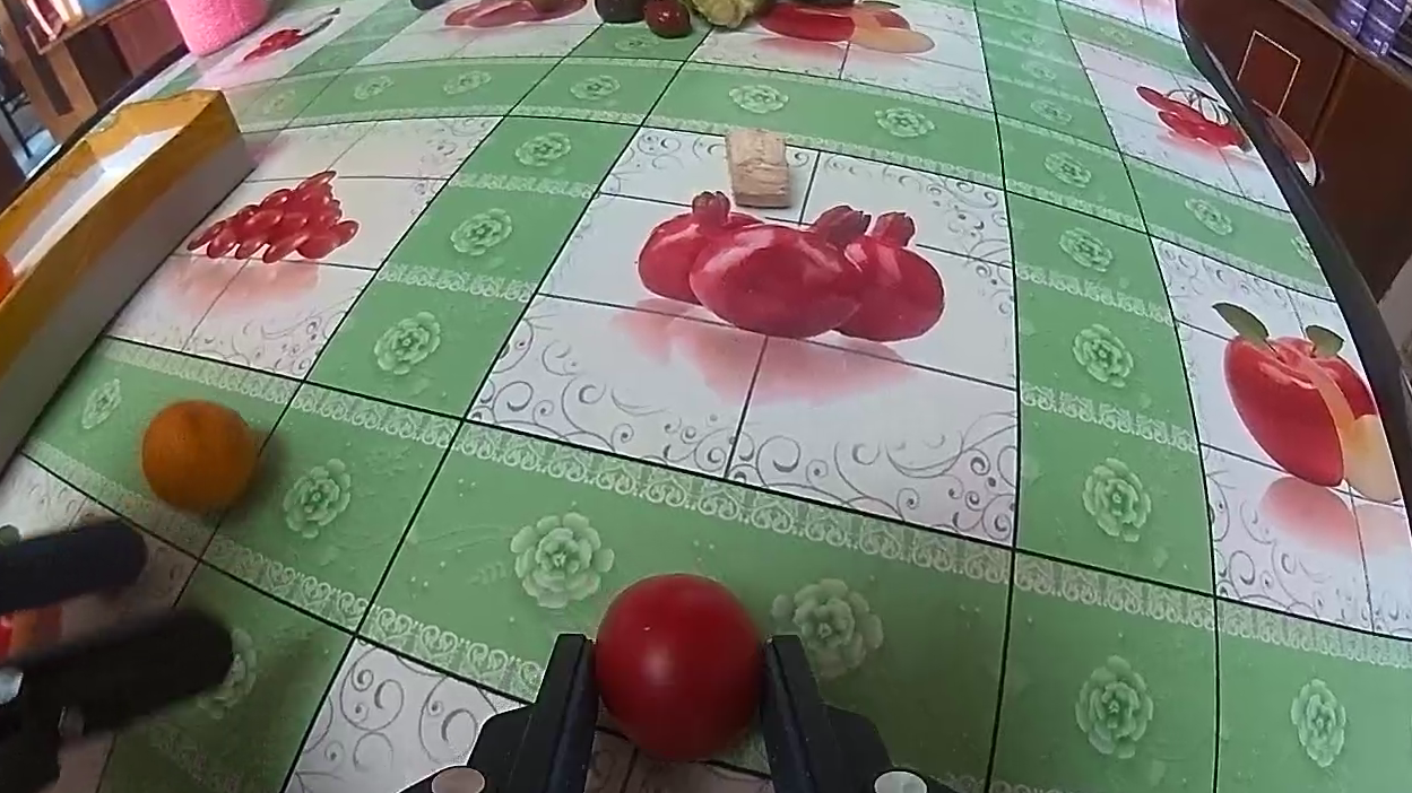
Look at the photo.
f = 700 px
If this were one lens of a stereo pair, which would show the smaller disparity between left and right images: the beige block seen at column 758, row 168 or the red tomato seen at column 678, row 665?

the beige block

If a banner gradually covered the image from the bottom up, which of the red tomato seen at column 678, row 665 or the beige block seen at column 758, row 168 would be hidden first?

the red tomato

